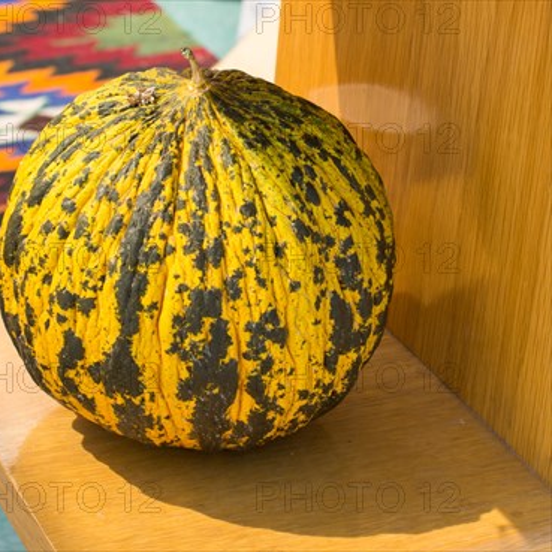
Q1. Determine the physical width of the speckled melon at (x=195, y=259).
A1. To fit around the speckled melon at (x=195, y=259), the fingers should spread 21.0 cm.

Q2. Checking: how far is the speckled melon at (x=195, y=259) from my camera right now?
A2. The range from the camera to the speckled melon at (x=195, y=259) is 112.2 cm.

